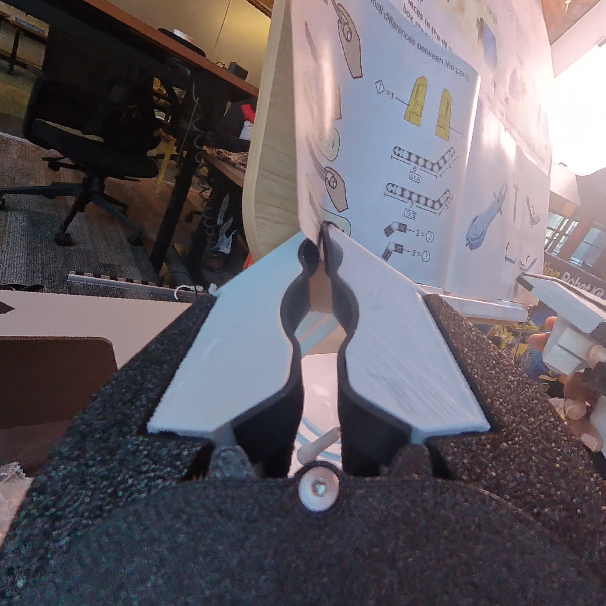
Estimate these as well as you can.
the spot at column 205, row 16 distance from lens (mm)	2873
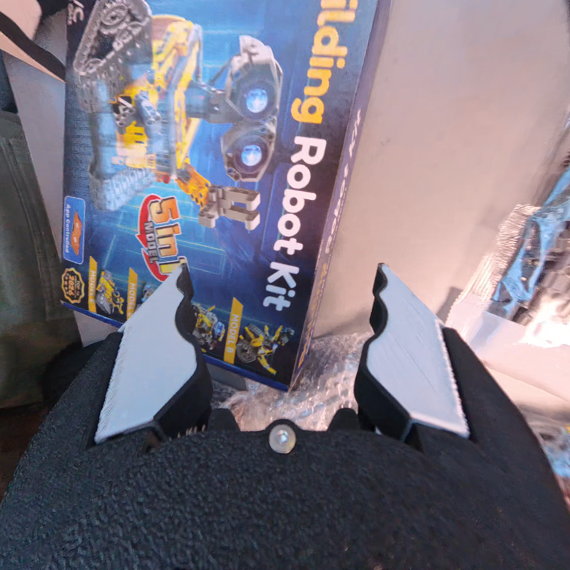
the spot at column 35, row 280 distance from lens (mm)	286
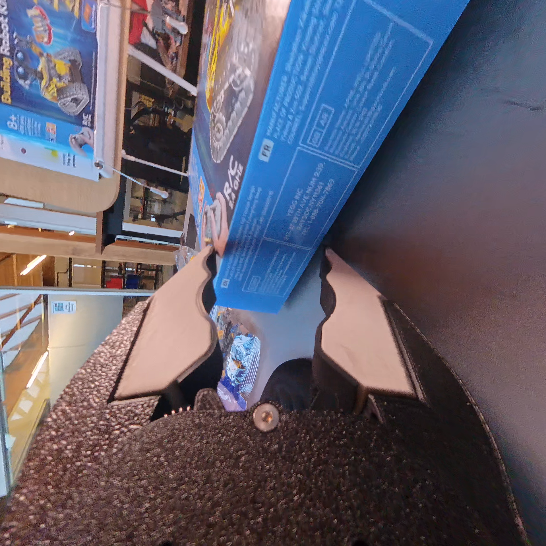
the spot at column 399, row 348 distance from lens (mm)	73
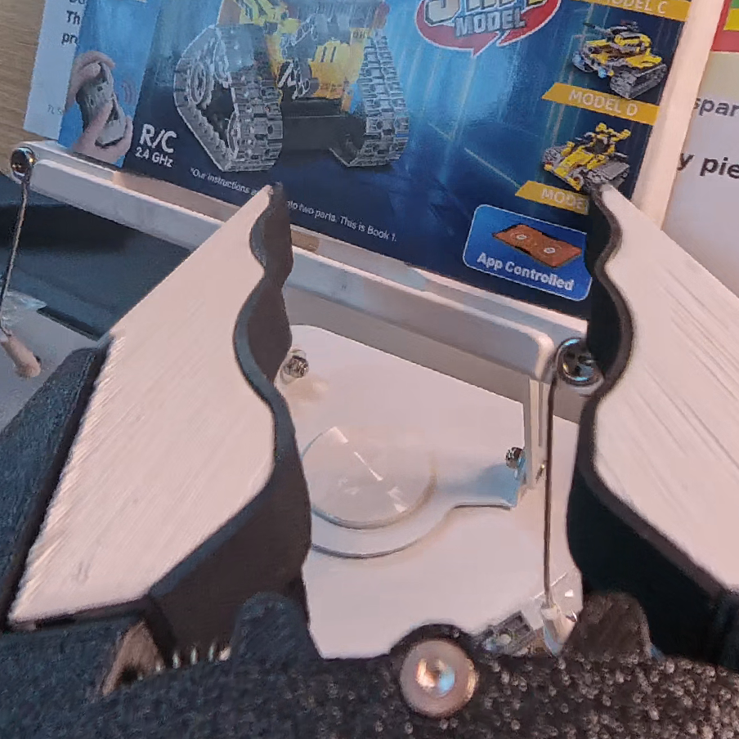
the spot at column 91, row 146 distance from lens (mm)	211
